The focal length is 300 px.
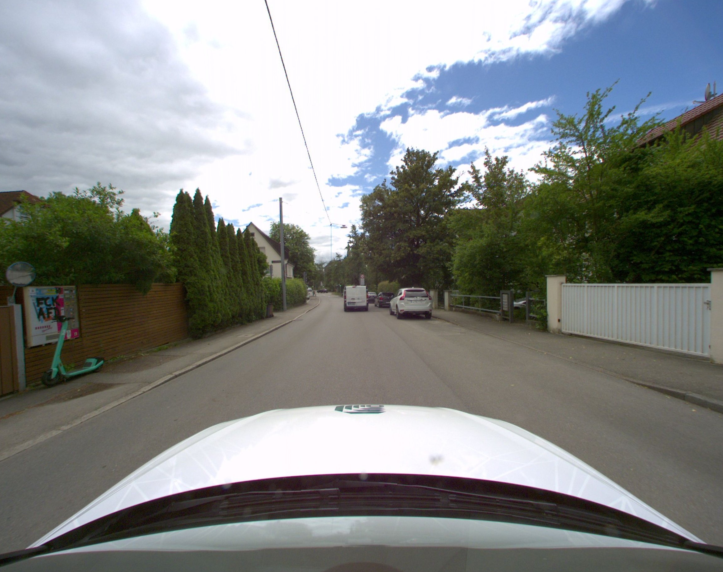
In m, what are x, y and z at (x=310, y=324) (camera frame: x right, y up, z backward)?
(-2.49, -1.87, -14.56)

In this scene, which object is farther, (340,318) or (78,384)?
(340,318)

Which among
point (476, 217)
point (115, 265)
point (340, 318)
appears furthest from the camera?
point (340, 318)

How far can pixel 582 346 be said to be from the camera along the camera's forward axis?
7.37 metres

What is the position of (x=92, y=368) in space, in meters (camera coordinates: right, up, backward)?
(-5.26, -1.59, -5.74)

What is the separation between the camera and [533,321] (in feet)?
36.2

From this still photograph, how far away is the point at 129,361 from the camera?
269 inches

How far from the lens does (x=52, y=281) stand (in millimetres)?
5239

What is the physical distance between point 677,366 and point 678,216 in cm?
709

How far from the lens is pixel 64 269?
5.76 meters

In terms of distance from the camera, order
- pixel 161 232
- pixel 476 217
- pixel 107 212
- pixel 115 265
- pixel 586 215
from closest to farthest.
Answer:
pixel 107 212 → pixel 115 265 → pixel 161 232 → pixel 586 215 → pixel 476 217

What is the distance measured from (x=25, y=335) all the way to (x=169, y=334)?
4.17 m

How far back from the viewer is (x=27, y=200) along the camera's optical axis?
531cm

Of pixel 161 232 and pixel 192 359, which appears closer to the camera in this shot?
pixel 192 359

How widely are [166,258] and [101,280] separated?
144 cm

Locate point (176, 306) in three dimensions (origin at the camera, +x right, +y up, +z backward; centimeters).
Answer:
(-588, -65, -944)

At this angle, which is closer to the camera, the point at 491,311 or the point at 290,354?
the point at 290,354

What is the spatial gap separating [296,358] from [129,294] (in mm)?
4527

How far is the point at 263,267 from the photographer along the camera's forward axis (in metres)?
19.3

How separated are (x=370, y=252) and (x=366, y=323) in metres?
15.1

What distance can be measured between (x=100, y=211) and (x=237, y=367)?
14.2ft

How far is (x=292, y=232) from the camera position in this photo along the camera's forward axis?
61.4 metres

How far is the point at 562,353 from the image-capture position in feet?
22.8
